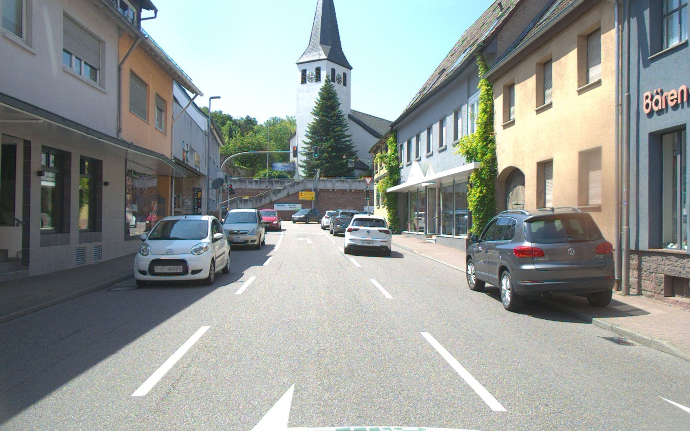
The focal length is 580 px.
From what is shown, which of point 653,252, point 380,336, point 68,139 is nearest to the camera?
point 380,336

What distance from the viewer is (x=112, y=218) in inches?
667

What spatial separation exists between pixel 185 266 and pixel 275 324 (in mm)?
4916

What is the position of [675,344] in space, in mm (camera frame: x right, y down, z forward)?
(4089, 1597, 7308)

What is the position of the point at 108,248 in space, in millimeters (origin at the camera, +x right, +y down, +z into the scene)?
(-6938, 994, 16631)

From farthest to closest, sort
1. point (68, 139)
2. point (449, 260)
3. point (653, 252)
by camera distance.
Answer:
point (449, 260)
point (68, 139)
point (653, 252)

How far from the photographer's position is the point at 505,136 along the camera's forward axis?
61.6ft

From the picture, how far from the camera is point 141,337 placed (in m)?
7.24

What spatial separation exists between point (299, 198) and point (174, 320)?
65.5 metres

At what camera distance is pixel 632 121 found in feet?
37.5

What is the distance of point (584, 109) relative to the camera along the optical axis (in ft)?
44.4

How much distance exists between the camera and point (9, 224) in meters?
12.8

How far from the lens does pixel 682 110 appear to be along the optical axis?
9981mm

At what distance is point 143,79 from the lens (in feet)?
66.3

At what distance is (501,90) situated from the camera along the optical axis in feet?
62.8

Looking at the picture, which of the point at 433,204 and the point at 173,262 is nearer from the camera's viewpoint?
the point at 173,262

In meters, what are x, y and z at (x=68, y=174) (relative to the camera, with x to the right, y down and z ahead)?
(-6.97, -0.88, 14.31)

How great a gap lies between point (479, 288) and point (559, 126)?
16.5 ft

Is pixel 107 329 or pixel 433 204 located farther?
pixel 433 204

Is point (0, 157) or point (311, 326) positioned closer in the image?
point (311, 326)

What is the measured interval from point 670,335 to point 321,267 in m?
9.54

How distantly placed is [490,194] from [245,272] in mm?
9129

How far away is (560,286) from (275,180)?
2706 inches
